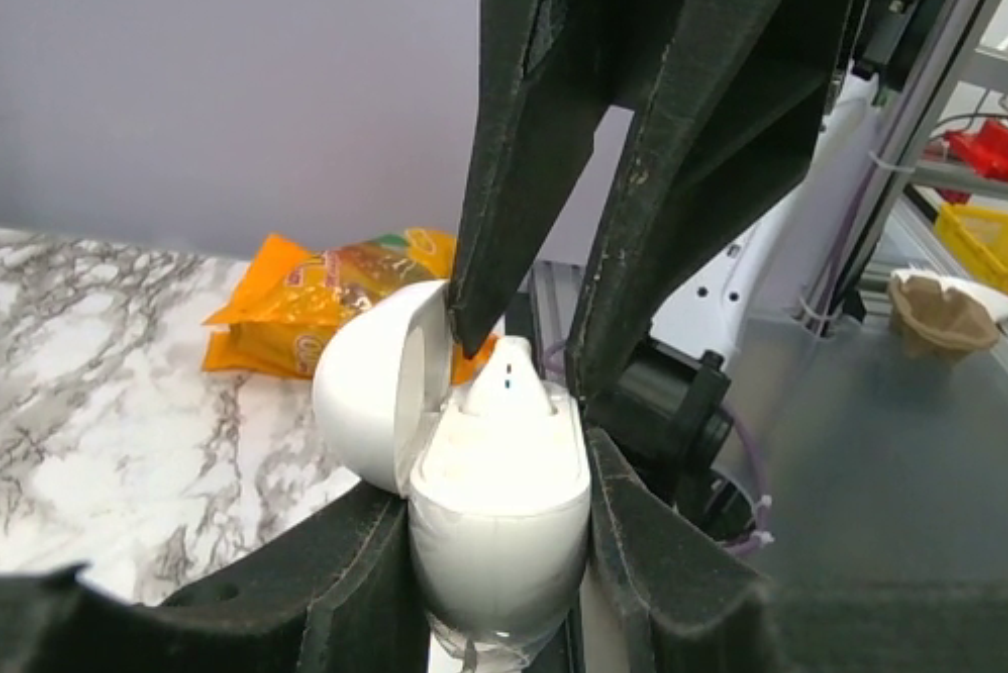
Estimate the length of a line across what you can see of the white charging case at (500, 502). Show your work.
Physical span ≈ 4.8 cm
Opposite edges: (378, 306), (567, 610)
Apparent span = √((567 − 378)² + (610 − 306)²) = 358 px
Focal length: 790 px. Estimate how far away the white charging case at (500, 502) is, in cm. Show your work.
Distance = focal length × physical span / apparent span = 790 × 4.8 / 358 = 10.6 cm
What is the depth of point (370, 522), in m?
0.099
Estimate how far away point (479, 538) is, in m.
0.094
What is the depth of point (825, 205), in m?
0.756
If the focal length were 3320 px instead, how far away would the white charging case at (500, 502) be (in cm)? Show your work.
Distance = focal length × physical span / apparent span = 3320 × 4.8 / 358 = 44.5 cm
